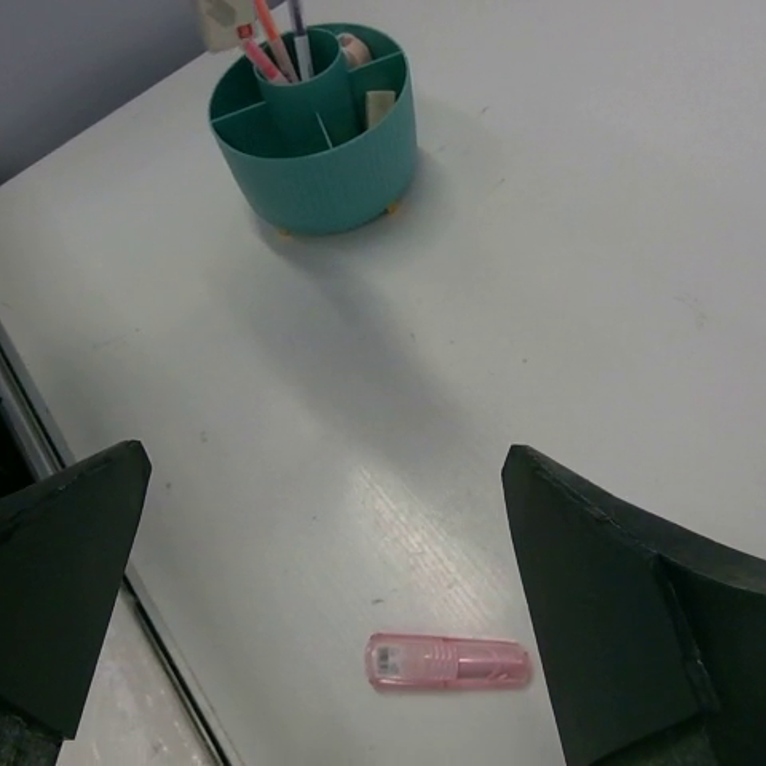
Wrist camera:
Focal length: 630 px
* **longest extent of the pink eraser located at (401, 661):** 8.6 cm
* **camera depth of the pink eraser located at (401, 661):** 33.6 cm
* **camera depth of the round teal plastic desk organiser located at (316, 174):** 42.4 cm
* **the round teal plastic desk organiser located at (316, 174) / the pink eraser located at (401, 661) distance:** 30.8 cm
